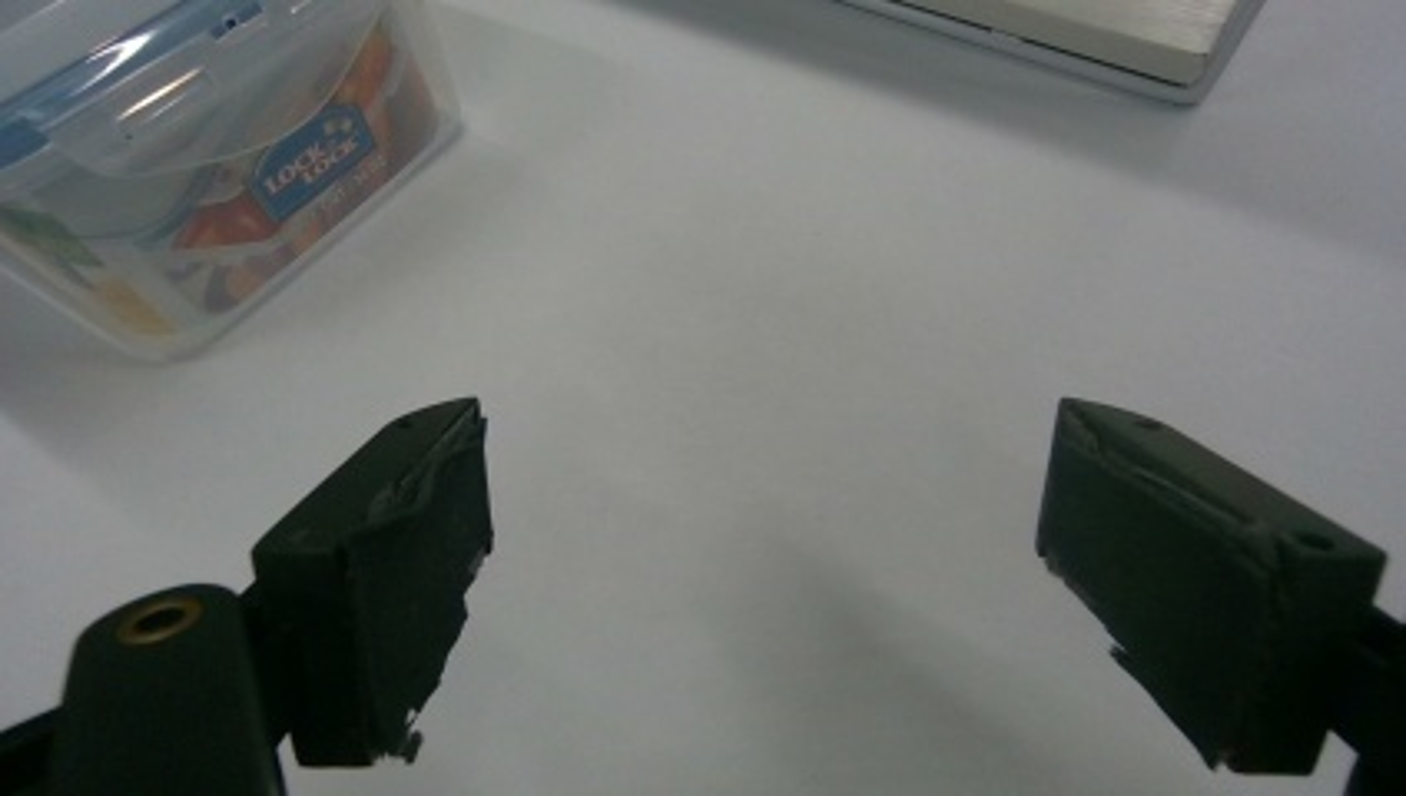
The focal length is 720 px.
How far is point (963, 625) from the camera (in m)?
0.143
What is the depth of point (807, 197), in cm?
20.5
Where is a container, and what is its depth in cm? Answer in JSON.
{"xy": [217, 124], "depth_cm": 15.4}
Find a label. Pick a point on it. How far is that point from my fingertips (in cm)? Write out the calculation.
Where the fingertips would meet: at (758, 439), depth: about 11.2 cm
Label: at (319, 154), depth: about 18.2 cm
Forward = object depth - fingertip depth = 18.2 - 11.2 = 7.0 cm
Right of the fingertips: about -10.6 cm
Down from the fingertips: about -6.8 cm
Distance = sqrt(forward^2 + right^2 + down^2) = sqrt(7.0^2 + (-10.6)^2 + (-6.8)^2) = 14.4 cm
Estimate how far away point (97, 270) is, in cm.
15.7
